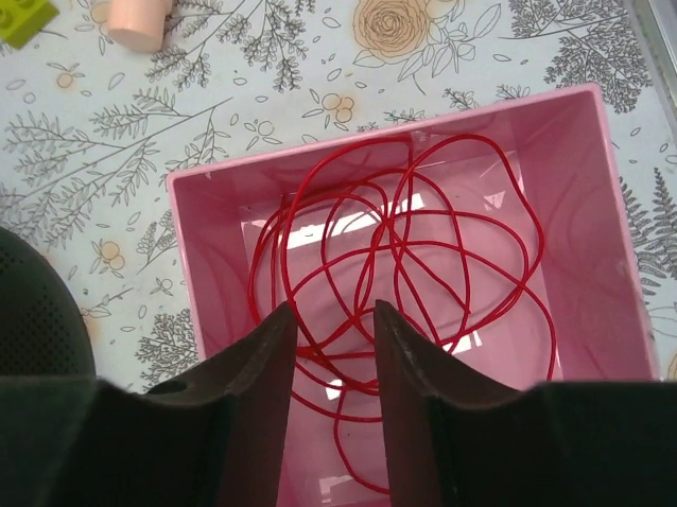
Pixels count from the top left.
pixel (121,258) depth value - 222 mm.
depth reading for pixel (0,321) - 223 mm.
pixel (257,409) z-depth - 80 mm.
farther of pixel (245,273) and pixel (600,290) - Pixel (245,273).
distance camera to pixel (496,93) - 210 mm.
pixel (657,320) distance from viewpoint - 201 mm.
